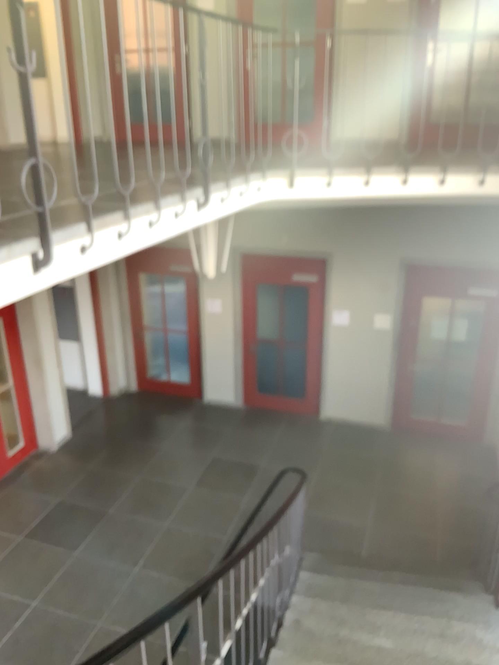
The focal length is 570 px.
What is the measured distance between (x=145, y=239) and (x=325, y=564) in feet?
11.4

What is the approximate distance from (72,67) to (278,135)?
2130mm

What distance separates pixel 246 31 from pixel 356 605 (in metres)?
4.00

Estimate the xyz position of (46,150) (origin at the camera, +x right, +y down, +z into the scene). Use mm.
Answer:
(-738, -652, 2047)

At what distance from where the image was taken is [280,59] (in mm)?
3826

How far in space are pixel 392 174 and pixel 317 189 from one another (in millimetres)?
598

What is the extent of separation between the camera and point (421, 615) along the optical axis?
4074mm

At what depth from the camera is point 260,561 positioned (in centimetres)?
301

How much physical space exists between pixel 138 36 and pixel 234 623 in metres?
2.58

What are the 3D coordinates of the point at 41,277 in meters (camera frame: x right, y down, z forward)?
(-0.80, -0.20, 2.16)

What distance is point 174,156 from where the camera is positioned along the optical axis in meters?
3.04

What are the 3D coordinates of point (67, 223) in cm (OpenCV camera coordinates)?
(-76, -45, 236)

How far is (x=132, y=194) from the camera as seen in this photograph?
2.90m

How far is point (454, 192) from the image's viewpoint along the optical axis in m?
4.36

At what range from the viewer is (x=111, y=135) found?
2.38m

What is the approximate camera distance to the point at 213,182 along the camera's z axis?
369 centimetres

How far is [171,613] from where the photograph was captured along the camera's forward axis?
1.96 m
